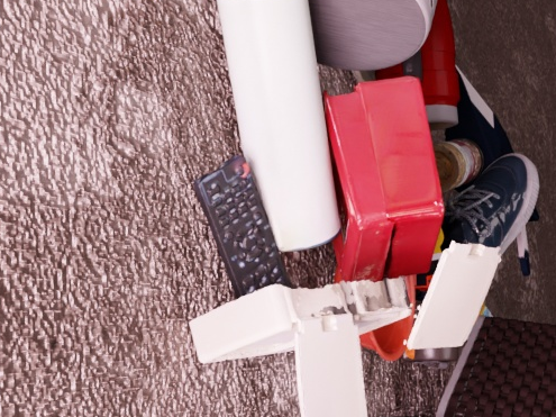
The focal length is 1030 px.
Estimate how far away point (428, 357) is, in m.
1.10
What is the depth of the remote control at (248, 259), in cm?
76.6
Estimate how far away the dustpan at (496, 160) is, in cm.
138.9
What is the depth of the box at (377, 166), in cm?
84.7
